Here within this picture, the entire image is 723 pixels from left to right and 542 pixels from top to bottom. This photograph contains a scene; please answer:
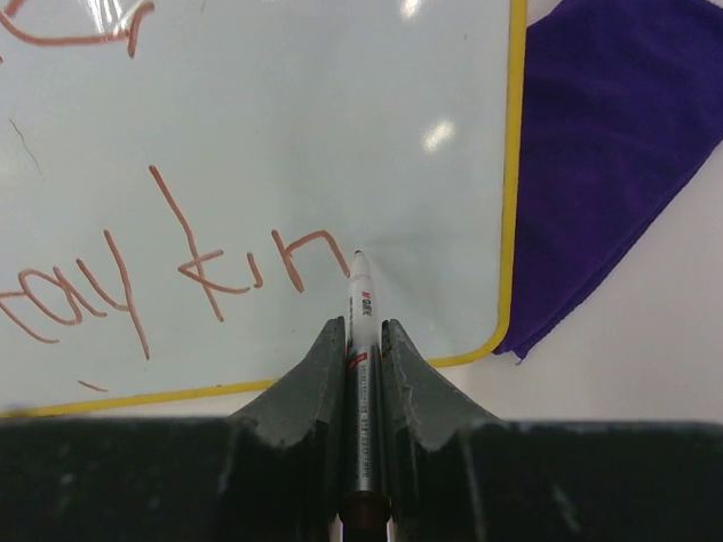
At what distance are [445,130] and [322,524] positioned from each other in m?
0.159

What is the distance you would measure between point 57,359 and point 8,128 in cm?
11.6

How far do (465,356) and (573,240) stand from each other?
9.8 cm

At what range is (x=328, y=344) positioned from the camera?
0.389 feet

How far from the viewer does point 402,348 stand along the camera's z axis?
115mm

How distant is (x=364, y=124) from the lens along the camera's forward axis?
0.640 ft

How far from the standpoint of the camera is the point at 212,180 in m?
0.204

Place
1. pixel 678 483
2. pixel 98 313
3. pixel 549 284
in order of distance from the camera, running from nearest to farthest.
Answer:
pixel 678 483 < pixel 98 313 < pixel 549 284

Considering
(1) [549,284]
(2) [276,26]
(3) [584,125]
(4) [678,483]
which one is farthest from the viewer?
(3) [584,125]

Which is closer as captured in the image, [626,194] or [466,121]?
[466,121]

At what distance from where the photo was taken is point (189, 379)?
0.258 m

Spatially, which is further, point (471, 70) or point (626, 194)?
point (626, 194)

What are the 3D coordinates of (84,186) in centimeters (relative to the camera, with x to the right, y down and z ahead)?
(-11.3, -3.4, 20.2)

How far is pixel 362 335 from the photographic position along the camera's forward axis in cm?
13.2

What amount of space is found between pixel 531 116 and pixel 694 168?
0.106 m

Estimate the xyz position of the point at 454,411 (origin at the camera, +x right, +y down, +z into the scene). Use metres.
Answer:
(0.015, 0.023, 0.080)

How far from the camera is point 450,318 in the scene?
0.814 feet

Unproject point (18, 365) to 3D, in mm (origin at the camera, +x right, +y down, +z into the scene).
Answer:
(-171, 47, 248)

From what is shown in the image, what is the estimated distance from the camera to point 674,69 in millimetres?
326

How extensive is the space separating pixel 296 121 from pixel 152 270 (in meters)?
0.095

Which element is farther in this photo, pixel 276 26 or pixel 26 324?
pixel 26 324

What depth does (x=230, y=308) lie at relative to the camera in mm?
237

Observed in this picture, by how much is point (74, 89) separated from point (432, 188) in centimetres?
14.2
